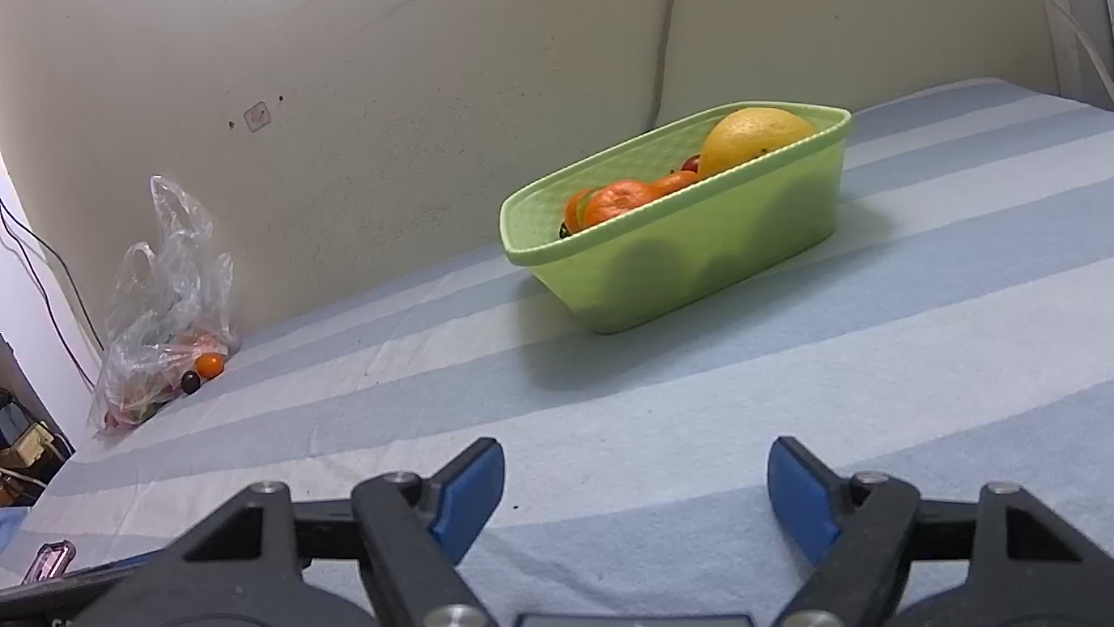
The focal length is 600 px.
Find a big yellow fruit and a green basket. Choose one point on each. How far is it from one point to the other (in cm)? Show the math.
Big yellow fruit: pixel (744, 135), depth ≈ 25.7 cm
Green basket: pixel (703, 237), depth ≈ 24.8 cm
Gap in the image plane ≈ 5.2 cm
Depth gap = 25.7 - 24.8 = 0.9 cm
Distance = √(gap in the image plane² + depth gap²) = √(5.2² + 0.9²) = 5.3 cm
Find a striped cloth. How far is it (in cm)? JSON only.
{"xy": [1050, 296], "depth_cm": 17.0}
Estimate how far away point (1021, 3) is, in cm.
40.7
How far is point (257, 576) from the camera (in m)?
0.056
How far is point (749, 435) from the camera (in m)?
0.178
